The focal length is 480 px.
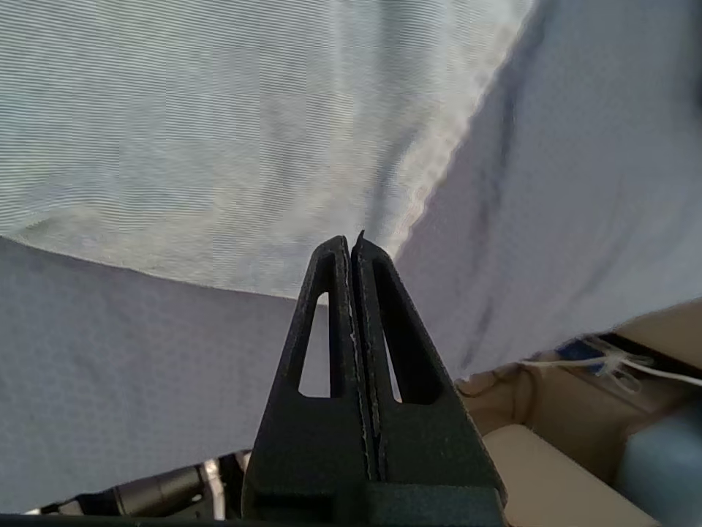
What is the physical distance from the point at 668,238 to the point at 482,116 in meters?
0.291

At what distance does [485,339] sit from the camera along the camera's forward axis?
14.75 inches

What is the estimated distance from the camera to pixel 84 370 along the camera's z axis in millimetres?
218

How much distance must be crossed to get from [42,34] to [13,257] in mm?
89

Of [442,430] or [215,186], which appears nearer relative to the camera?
[442,430]

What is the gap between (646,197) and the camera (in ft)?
1.378

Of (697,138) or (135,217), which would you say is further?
(697,138)

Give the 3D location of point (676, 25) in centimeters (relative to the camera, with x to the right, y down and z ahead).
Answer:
(22.8, -16.8, 35.6)

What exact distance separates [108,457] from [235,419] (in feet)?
0.245

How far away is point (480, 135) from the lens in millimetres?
290

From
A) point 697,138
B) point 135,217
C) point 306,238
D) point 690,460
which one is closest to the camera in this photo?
point 135,217

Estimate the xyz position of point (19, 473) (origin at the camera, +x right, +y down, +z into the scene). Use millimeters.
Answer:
(-166, 106, 219)

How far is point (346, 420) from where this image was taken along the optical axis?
80mm

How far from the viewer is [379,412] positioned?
0.265 ft

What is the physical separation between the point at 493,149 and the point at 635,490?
1.223 meters

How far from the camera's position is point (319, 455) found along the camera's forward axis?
2.90 inches

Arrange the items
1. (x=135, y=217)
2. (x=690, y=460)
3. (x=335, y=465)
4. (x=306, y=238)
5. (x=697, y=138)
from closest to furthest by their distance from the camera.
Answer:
(x=335, y=465), (x=135, y=217), (x=306, y=238), (x=697, y=138), (x=690, y=460)

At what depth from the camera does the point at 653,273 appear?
18.91 inches

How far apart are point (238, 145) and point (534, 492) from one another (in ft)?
3.860

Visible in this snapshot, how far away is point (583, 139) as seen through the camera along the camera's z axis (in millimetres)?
344

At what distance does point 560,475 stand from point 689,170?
967 millimetres

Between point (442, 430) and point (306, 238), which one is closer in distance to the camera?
point (442, 430)

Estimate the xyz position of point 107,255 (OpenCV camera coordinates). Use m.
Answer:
(-0.105, -0.004, 0.195)
